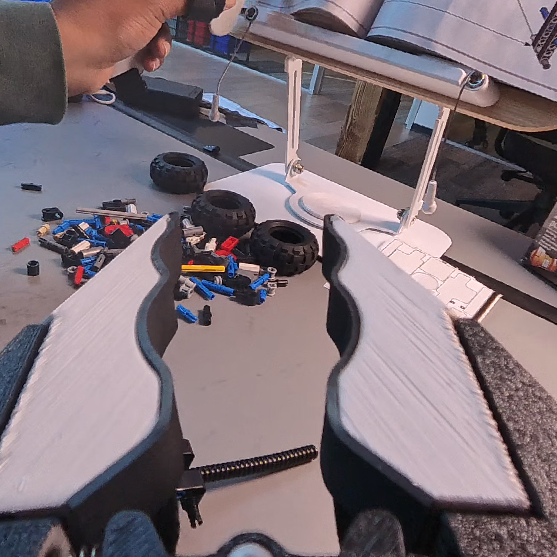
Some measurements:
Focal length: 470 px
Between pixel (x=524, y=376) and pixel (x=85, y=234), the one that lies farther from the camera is pixel (x=85, y=234).
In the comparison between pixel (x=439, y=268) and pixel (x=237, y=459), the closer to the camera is pixel (x=237, y=459).
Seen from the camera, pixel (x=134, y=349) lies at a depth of 85mm.
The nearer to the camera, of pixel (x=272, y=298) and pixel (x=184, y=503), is pixel (x=184, y=503).
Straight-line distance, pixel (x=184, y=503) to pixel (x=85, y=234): 226mm.
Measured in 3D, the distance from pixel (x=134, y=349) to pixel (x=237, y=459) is 164mm.
